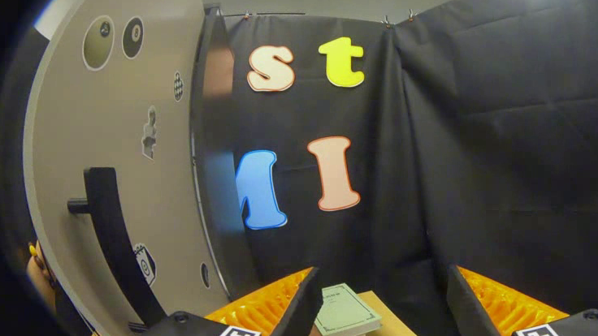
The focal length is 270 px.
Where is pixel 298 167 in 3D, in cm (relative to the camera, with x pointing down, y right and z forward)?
(-0.1, -0.2, 84.4)

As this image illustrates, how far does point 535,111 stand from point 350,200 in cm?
66.4

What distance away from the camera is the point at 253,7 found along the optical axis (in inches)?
35.29

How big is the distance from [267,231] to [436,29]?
980 mm

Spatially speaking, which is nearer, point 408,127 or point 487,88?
point 487,88

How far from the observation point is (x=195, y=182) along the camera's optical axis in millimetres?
375

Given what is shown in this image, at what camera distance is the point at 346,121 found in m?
0.884

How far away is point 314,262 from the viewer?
827mm

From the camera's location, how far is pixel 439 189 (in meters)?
0.749

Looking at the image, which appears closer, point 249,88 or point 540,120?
point 540,120

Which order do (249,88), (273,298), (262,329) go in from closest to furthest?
(262,329) < (273,298) < (249,88)

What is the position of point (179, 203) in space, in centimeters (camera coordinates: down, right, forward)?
(5.1, -16.2, 31.8)

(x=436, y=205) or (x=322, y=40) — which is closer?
(x=436, y=205)

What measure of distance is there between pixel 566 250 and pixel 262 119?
1014 mm

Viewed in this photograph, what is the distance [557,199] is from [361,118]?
28.01 inches

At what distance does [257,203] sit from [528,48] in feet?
3.157

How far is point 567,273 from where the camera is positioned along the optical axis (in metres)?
0.348

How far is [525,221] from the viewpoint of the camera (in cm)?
48.6

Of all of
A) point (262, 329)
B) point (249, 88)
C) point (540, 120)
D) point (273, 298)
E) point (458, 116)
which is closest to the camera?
point (262, 329)

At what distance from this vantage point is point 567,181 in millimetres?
374

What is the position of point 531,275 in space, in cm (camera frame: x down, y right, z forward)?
(36.9, 61.9, 44.9)

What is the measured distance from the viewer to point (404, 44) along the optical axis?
856mm

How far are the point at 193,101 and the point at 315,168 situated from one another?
550 millimetres
